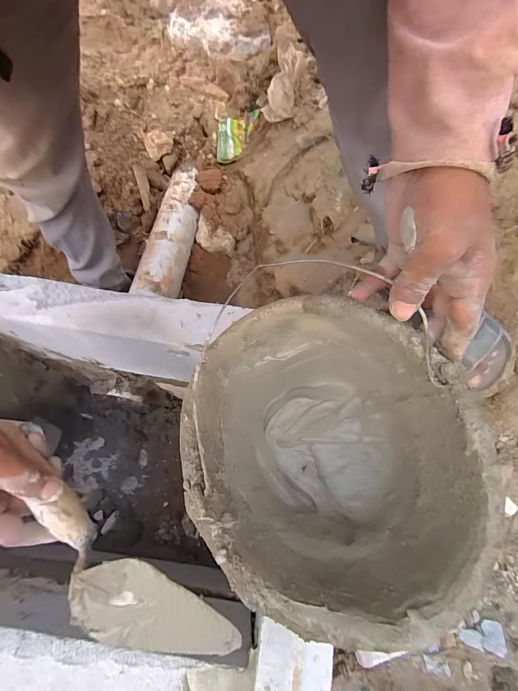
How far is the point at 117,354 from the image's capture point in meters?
0.537

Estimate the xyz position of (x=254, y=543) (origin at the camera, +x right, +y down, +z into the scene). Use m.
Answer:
(-0.004, 0.157, 0.255)

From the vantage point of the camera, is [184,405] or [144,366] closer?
[184,405]

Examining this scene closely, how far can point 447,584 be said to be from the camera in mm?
208

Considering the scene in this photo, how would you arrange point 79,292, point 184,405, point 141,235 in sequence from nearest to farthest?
point 184,405, point 79,292, point 141,235

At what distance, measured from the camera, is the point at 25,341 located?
56.3 cm

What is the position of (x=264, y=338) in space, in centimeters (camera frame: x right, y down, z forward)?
(0.5, -0.6, 30.5)

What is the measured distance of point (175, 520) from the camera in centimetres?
75.7

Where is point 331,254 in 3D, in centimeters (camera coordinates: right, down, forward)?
(15.7, -19.5, 69.1)

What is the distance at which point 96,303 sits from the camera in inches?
18.79

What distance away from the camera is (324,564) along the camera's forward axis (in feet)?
0.879

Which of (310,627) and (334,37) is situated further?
(334,37)

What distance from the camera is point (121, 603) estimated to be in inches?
10.52

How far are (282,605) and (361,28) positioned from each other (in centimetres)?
44.7

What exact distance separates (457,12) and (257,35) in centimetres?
105.9

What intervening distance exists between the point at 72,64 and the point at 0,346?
0.457 metres

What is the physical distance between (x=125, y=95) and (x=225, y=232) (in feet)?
1.626

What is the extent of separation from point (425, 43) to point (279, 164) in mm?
681

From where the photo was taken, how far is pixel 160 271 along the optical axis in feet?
2.618

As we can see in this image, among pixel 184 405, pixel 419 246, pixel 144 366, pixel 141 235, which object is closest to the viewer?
pixel 419 246

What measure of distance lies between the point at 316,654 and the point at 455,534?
8.55 inches

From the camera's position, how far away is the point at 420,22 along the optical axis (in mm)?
191

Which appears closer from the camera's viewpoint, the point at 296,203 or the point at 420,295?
the point at 420,295
